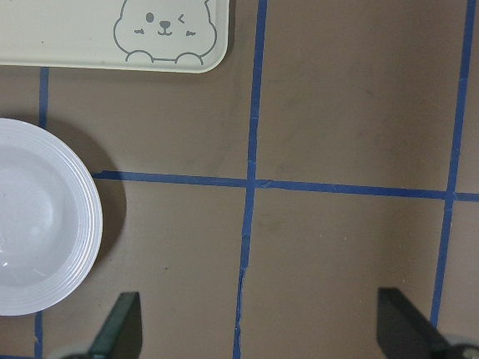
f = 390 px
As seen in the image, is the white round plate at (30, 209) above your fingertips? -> Yes.
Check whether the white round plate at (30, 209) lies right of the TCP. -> No.
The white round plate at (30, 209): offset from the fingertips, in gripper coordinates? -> 0.244 m to the left / 0.028 m down / 0.290 m forward.
